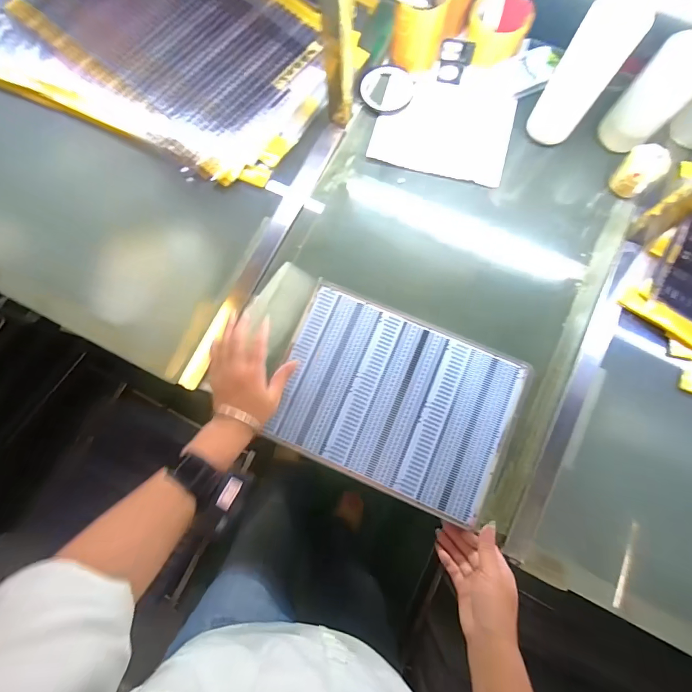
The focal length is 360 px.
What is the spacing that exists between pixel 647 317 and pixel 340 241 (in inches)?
18.25

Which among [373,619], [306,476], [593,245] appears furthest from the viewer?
[306,476]

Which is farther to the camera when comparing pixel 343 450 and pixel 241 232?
pixel 241 232

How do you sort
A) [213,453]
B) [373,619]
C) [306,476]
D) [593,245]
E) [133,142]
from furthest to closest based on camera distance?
1. [306,476]
2. [373,619]
3. [133,142]
4. [593,245]
5. [213,453]

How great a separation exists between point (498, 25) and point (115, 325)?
0.774 meters

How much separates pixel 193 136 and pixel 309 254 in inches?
10.62

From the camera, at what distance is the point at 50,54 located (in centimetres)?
62.5

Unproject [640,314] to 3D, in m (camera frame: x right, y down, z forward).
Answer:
(0.426, -0.045, 0.524)

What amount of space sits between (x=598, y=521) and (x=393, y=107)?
59.90 inches

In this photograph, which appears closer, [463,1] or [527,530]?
[527,530]

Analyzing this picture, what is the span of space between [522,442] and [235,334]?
425 millimetres

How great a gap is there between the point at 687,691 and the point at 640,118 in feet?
4.204

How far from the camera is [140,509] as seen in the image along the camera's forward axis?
37.1cm

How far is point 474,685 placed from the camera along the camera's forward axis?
1.240ft

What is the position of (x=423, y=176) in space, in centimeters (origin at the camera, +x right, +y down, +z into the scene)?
(12.4, -27.1, 58.1)

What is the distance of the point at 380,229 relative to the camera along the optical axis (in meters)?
0.582

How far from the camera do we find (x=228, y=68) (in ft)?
2.001

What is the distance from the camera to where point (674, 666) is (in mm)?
900

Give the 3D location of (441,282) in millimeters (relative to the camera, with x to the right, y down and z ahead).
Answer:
(153, -102, 578)

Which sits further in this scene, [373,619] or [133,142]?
[373,619]

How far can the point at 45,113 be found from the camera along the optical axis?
64.0 cm

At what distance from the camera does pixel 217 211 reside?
0.589 meters

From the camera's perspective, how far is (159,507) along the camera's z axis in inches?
14.93
